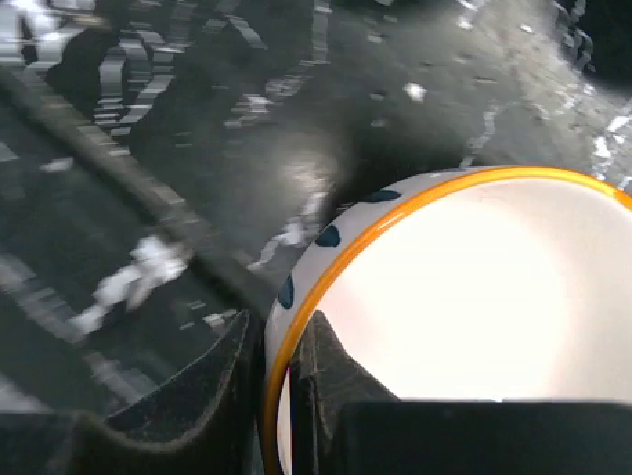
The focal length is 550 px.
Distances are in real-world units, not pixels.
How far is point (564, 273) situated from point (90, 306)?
204mm

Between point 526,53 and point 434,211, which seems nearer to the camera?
point 434,211

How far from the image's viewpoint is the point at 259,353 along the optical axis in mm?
128

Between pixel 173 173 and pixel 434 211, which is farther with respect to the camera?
pixel 173 173

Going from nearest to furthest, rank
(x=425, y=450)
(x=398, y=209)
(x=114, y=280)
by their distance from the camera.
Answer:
(x=425, y=450) < (x=398, y=209) < (x=114, y=280)

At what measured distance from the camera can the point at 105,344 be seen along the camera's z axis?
0.26m

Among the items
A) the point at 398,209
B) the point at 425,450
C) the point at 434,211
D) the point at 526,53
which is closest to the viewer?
the point at 425,450

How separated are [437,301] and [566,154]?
0.08 m

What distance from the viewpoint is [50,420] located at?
33 mm

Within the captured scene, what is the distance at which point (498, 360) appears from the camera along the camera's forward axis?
0.17 metres

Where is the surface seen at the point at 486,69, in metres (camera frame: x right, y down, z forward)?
(0.062, -0.061, 0.200)

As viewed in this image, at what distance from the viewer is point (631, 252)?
0.14 meters

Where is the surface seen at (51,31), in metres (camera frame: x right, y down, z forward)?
(-0.107, -0.083, 0.220)

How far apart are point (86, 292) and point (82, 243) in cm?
2.4

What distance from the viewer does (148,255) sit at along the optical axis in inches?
9.56

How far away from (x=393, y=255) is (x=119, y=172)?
13.5cm

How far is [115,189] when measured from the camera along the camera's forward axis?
0.24 metres

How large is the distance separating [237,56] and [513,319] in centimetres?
14.0

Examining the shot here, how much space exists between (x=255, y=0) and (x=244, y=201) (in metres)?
0.08

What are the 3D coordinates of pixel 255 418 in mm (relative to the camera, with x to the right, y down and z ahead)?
(-14, 40, 119)

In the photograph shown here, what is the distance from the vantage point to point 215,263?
23.8cm

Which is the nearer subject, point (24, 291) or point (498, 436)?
point (498, 436)

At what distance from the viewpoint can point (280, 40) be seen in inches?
8.20
